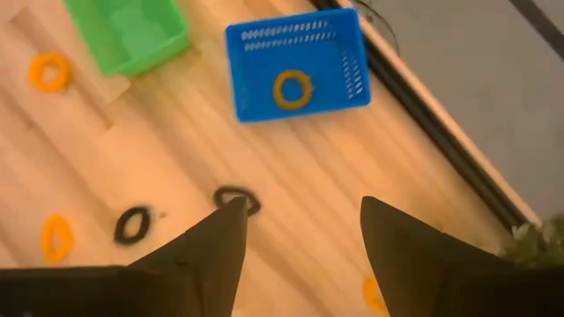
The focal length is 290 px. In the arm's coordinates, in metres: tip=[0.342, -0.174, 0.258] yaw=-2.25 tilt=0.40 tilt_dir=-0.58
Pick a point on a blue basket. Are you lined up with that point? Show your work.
Blue basket: at (256, 88)
Where the gripper would land: (296, 182)
Gap right in the image ≈ -0.052 m
Gap up in the image ≈ 0.124 m
Image right, in the arm's axes = (cos(yaw), sin(yaw)) = (cos(-2.25), sin(-2.25)) = (-0.628, -0.778)
Image up, in the arm's axes = (-sin(yaw), cos(yaw)) = (0.778, -0.628)
Move = gap right × image right + gap up × image up = -0.052 × (-0.628, -0.778) + 0.124 × (0.778, -0.628) = (0.129, -0.037) m
Target = tip + move = (0.342, -0.174) + (0.129, -0.037) = (0.471, -0.211) m
Distance to move = √(0.129² + (-0.037)²) = 0.134 m
Lined up (within 0.02 m)? 0.134 ≥ 0.02, so no
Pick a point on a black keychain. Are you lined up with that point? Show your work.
Black keychain: at (253, 206)
Where the gripper would land: (296, 182)
Gap right in the image ≈ -0.056 m
Gap up in the image ≈ -0.031 m
Image right, in the arm's axes = (cos(yaw), sin(yaw)) = (cos(-2.25), sin(-2.25)) = (-0.628, -0.778)
Image up, in the arm's axes = (-sin(yaw), cos(yaw)) = (0.778, -0.628)
Move = gap right × image right + gap up × image up = -0.056 × (-0.628, -0.778) + (-0.031) × (0.778, -0.628) = (0.011, 0.063) m
Target = tip + move = (0.342, -0.174) + (0.011, 0.063) = (0.353, -0.111) m
Distance to move = √(0.011² + 0.063²) = 0.064 m
Lined up (within 0.02 m)? 0.064 ≥ 0.02, so no
